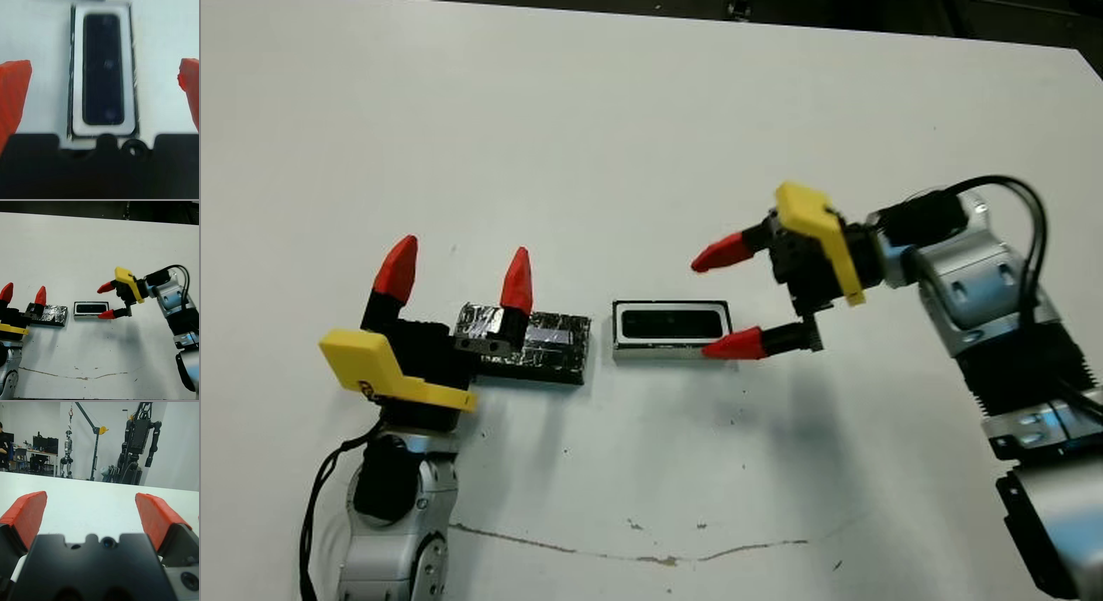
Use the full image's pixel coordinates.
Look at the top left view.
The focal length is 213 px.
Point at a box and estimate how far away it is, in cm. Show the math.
Location: (74, 126)
Endpoints: (70, 70), (134, 68)
Span in pixels = √((134 - 70)² + (70 - 68)²) = 64 px
Physical span ≈ 4.7 cm
Distance = focal length × physical span / span in pixels = 213 × 4.7 / 64 = 15.6 cm
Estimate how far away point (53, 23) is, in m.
0.187
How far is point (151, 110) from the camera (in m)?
0.168
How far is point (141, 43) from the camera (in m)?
0.185
